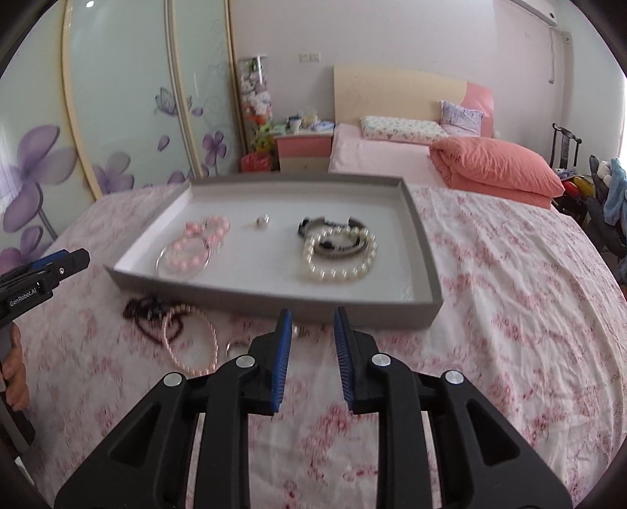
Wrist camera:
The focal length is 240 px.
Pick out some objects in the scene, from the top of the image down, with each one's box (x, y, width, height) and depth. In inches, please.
- floral pillow: [440, 101, 44, 36], 59.8 in
- floral pillow: [361, 116, 88, 29], 59.2 in
- pink nightstand: [274, 130, 59, 43], 70.7 in
- white tray: [107, 173, 335, 155], 8.9 in
- silver ring: [256, 215, 14, 14], 11.1 in
- pink beaded bracelet: [156, 216, 74, 60], 9.6 in
- silver bangle: [299, 217, 68, 43], 9.0 in
- white pearl bracelet: [303, 226, 74, 56], 8.3 in
- dark brown hair tie: [123, 295, 62, 50], 7.3 in
- pink beaded bracelet: [161, 305, 57, 72], 7.4 in

